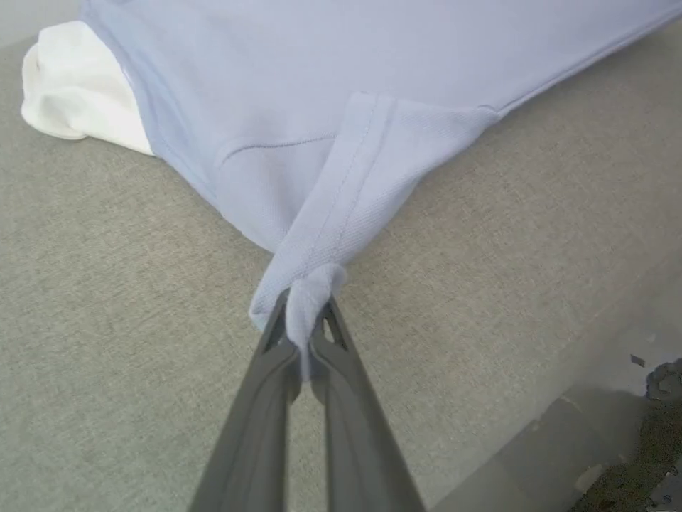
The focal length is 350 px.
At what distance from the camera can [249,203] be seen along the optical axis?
16.7 cm

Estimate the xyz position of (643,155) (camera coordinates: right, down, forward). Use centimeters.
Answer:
(22.6, -7.5, 26.6)

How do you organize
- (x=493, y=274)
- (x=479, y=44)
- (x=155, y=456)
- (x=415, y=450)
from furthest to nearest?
(x=479, y=44) > (x=493, y=274) > (x=415, y=450) > (x=155, y=456)

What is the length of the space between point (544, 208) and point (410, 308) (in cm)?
11.6

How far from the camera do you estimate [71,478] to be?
0.138 m

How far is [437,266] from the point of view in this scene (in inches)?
7.95

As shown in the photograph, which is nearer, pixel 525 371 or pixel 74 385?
pixel 74 385

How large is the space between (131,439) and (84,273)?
0.289 feet

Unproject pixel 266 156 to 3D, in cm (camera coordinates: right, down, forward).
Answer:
(-4.0, -5.3, 18.5)

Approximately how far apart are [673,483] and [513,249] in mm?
334

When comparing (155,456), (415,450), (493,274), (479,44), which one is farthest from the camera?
(479,44)

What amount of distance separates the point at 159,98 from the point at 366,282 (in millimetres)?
170

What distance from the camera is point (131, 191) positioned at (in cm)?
19.8

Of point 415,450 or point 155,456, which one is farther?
point 415,450

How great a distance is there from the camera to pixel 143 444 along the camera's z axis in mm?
147

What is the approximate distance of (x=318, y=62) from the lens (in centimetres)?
23.3

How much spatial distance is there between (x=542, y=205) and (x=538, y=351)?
0.093 m

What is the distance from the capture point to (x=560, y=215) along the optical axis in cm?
23.0

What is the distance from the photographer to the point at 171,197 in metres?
0.197

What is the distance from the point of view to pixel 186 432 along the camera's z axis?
0.151 metres

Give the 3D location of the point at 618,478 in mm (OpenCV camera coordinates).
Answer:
(316, 253, 384)
